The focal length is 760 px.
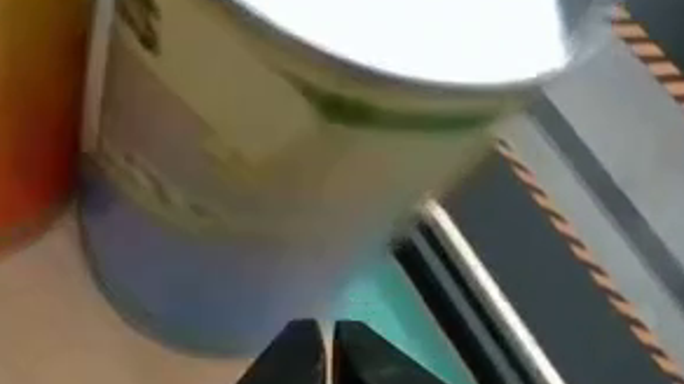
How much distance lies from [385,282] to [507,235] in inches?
46.52

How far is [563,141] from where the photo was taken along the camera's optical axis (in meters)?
1.720

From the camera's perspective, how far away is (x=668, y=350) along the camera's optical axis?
1519mm

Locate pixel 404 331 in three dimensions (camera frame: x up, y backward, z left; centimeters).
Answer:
(-6.3, -34.7, -2.7)

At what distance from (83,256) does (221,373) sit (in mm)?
40

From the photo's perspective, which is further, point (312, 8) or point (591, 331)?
point (591, 331)

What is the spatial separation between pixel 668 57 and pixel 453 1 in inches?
81.91

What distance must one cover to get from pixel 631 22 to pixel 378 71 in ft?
6.906

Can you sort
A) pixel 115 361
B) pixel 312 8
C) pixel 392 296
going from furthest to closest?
pixel 392 296, pixel 115 361, pixel 312 8

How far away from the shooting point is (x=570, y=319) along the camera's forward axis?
144.6cm

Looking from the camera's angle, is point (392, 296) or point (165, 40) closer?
point (165, 40)

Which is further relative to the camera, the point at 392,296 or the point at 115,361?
the point at 392,296

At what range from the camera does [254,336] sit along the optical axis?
0.155m

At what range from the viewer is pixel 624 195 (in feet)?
5.576

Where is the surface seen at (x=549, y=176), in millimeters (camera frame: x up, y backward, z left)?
(30, -1653, -430)

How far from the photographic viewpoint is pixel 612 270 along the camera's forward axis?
157.8 cm

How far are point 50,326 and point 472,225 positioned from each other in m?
1.363

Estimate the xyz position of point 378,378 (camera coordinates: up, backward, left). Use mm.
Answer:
(-20, -84, -4)

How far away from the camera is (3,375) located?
14.5 cm

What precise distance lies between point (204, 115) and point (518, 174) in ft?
5.058

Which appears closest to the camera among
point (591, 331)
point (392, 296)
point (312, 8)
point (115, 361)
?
point (312, 8)

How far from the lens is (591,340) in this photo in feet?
4.716

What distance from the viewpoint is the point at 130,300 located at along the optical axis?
0.500 ft
